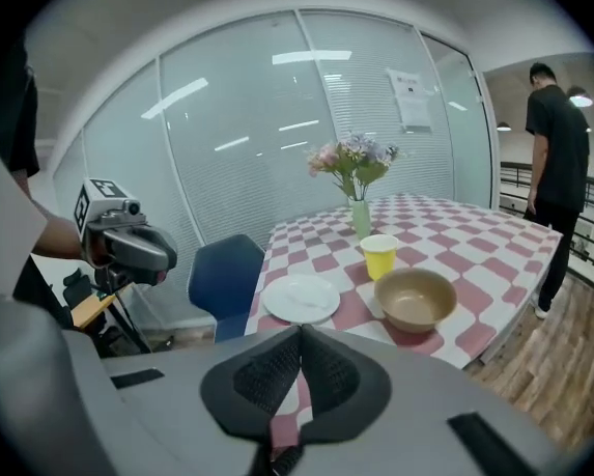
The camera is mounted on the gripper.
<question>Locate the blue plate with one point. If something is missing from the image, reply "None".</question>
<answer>None</answer>
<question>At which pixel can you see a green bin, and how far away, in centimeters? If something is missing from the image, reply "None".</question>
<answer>None</answer>
